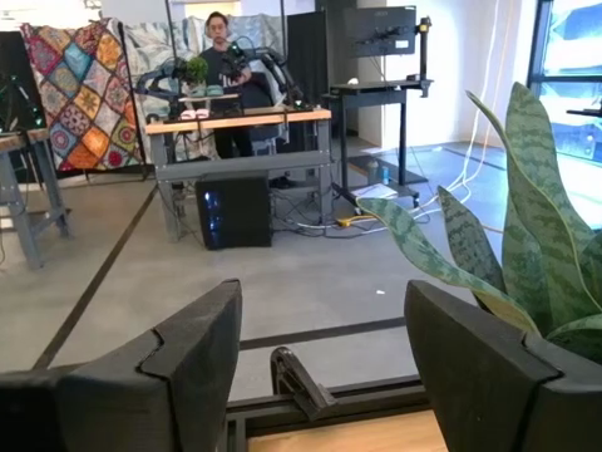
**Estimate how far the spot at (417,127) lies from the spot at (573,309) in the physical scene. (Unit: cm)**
512.0cm

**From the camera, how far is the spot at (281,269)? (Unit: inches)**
102.5in

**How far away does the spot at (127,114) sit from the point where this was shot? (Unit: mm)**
4958mm

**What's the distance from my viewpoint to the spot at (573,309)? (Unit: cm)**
17.4cm

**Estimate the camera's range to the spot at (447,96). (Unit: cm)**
485.9cm

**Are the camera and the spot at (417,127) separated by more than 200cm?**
yes

